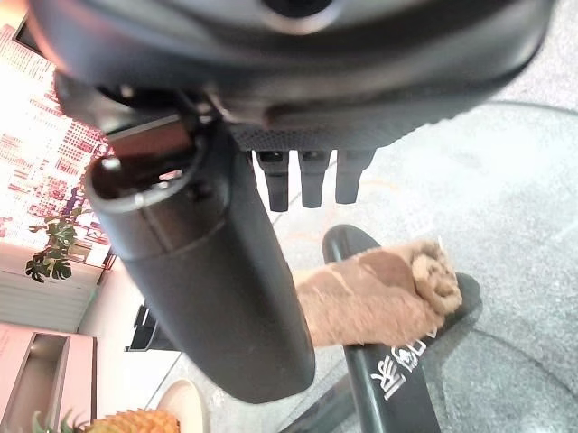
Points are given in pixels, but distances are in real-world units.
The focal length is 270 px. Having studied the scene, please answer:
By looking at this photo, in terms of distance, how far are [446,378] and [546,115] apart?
0.54 m

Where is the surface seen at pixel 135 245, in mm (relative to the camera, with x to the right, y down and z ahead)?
(-35, 5, 63)

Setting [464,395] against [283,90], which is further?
[464,395]

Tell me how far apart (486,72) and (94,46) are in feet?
0.23

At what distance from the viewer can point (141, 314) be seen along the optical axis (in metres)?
0.89

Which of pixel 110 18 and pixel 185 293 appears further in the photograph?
pixel 185 293

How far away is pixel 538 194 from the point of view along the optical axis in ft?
1.56

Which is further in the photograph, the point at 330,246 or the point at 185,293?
the point at 330,246

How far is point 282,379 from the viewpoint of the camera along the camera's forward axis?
107 mm

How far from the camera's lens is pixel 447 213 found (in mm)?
583

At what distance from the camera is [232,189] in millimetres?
69

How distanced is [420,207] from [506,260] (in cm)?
20.6

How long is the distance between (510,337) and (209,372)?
1.720 feet

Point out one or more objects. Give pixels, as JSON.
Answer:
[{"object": "cloth", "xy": [379, 292]}]

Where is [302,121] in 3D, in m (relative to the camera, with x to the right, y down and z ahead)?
(0.004, -0.023, 0.060)

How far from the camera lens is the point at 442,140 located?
0.67m

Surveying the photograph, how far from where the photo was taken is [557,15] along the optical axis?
1.869 ft

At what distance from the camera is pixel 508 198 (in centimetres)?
51.0
